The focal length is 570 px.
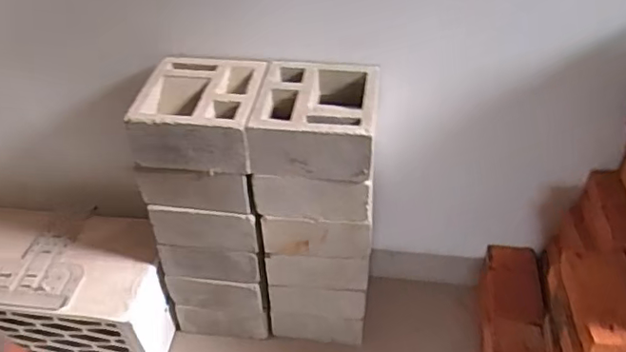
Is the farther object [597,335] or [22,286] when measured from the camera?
[22,286]

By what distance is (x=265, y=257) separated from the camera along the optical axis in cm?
106.0

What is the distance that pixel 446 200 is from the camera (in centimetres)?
125.5

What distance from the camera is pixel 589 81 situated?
98.8 centimetres

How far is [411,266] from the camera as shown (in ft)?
4.31

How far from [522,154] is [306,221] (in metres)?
0.48

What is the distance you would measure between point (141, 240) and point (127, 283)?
13.9 cm

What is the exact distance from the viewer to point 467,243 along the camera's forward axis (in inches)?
49.76

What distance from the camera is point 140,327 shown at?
1.09 meters

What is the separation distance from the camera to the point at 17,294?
3.497 ft

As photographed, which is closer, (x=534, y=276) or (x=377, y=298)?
(x=534, y=276)

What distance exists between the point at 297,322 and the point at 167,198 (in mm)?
401

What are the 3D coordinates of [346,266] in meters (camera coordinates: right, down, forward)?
(0.063, 0.168, 1.053)

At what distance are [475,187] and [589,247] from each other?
27.2 centimetres

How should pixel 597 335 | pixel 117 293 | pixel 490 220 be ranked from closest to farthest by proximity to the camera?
pixel 597 335 < pixel 117 293 < pixel 490 220

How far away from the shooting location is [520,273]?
1.18 metres

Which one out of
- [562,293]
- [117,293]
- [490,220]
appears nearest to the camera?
[562,293]

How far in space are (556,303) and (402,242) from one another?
435 millimetres

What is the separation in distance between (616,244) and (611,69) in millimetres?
291

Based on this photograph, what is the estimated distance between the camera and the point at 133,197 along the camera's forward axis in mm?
1219

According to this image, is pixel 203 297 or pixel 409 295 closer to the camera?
pixel 203 297

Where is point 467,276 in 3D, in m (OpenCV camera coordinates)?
(0.348, 0.226, 1.281)

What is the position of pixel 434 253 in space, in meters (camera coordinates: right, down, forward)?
(0.276, 0.177, 1.296)
